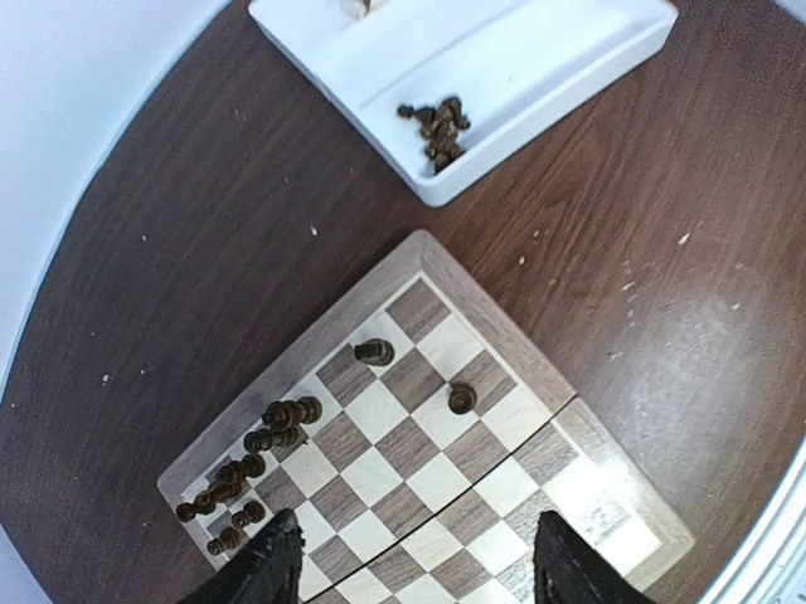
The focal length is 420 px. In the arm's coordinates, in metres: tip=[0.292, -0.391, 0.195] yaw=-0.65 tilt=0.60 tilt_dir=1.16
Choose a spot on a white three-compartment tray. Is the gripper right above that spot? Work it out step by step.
White three-compartment tray: pixel (522, 62)
Going straight down, the gripper lands at: (461, 442)
Error right in the image ~ 0.056 m
Error up in the image ~ 0.283 m
Image right, in the arm's axes = (cos(yaw), sin(yaw)) = (cos(-0.65), sin(-0.65)) = (0.796, -0.605)
Image up, in the arm's axes = (-sin(yaw), cos(yaw)) = (0.605, 0.796)
Move = error right * image right + error up * image up = 0.056 * (0.796, -0.605) + 0.283 * (0.605, 0.796) = (0.216, 0.191) m
Target = tip + move = (0.292, -0.391) + (0.216, 0.191) = (0.508, -0.200) m
Distance to move = sqrt(0.216**2 + 0.191**2) = 0.288 m
Lined up (within 0.02 m)? 0.288 >= 0.02, so no
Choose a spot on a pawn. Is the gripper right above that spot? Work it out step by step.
Pawn: pixel (253, 512)
Going straight down, the gripper lands at: (461, 442)
Error right in the image ~ -0.141 m
Error up in the image ~ -0.058 m
Image right, in the arm's axes = (cos(yaw), sin(yaw)) = (cos(-0.65), sin(-0.65)) = (0.796, -0.605)
Image up, in the arm's axes = (-sin(yaw), cos(yaw)) = (0.605, 0.796)
Move = error right * image right + error up * image up = -0.141 * (0.796, -0.605) + (-0.058) * (0.605, 0.796) = (-0.147, 0.039) m
Target = tip + move = (0.292, -0.391) + (-0.147, 0.039) = (0.145, -0.352) m
Distance to move = sqrt((-0.147)**2 + 0.039**2) = 0.152 m
Lined up (within 0.02 m)? 0.152 >= 0.02, so no
